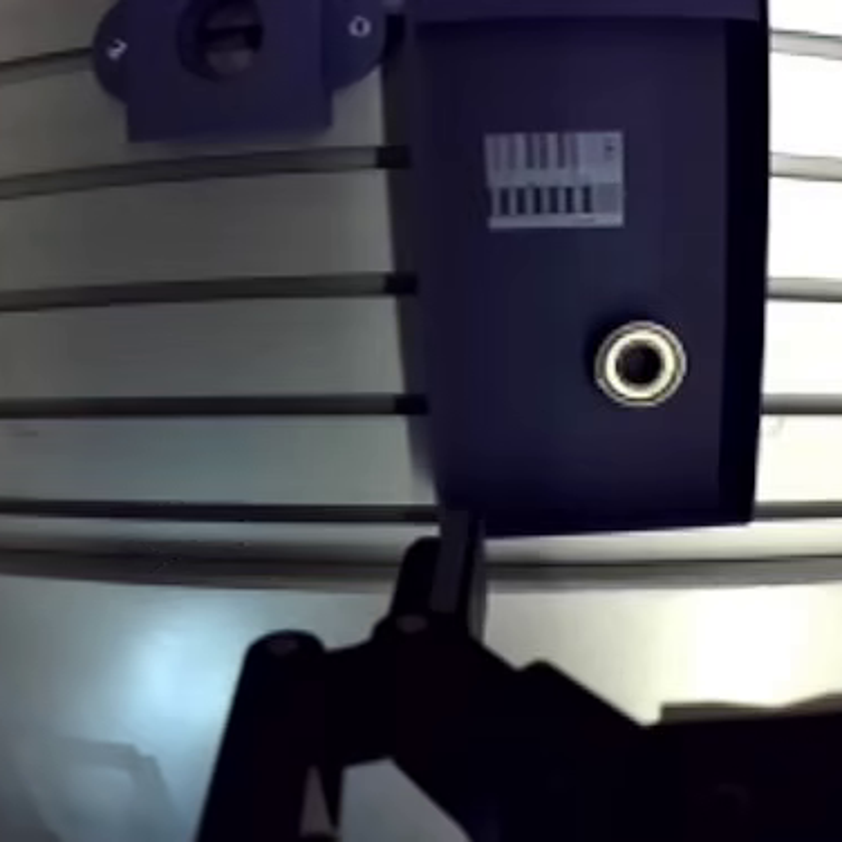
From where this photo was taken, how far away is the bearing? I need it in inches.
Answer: Somewhere near 13.1 inches.
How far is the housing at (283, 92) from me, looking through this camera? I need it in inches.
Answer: About 10.8 inches from the camera.
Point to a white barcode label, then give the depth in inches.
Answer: (554, 178), 12.2 inches
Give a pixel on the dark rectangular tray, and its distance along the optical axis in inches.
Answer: (493, 426), 13.6 inches
